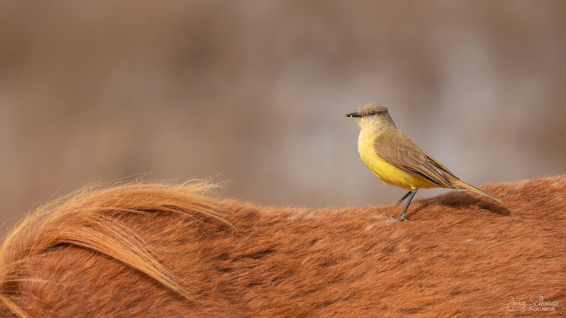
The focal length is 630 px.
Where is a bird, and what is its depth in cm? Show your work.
Pixel: (400, 156)
Edge pixels: (345, 114), (500, 202)
Size in pixels = sqrt((500 - 345)**2 + (202 - 114)**2) = 178 px
Actual size ~ 18.3 cm
Depth = focal length * actual size / size in pixels = 630 * 18.3 / 178 = 64.8 cm
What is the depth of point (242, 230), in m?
0.51
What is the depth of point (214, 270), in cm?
47.8
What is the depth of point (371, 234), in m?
0.54
